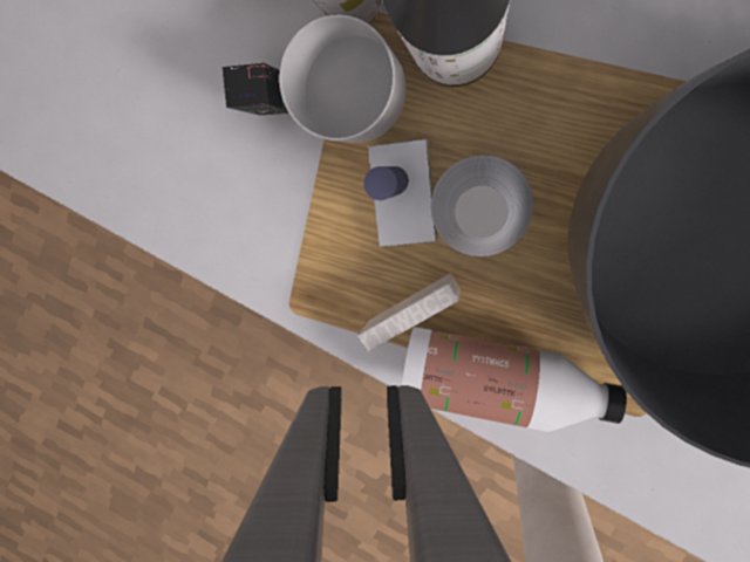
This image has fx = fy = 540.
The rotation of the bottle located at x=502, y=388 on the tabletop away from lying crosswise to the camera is 7 degrees.
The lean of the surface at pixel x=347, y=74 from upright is 90 degrees.
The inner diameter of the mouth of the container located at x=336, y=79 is 3.2 inches.
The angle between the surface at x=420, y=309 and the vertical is 89 degrees.
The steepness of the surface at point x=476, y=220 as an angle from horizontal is 0 degrees.
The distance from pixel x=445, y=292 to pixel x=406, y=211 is 2.9 inches.
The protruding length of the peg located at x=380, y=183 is 2.6 inches.
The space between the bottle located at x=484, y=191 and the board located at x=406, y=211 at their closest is 0.2 inches.
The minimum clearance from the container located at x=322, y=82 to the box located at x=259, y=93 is 0.4 inches.
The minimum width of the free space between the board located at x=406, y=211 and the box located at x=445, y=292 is 1.2 inches.
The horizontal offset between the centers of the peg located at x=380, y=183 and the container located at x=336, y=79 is 3.1 inches.
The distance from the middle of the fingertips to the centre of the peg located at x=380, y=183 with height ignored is 2.2 inches.
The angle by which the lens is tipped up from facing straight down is 16 degrees.
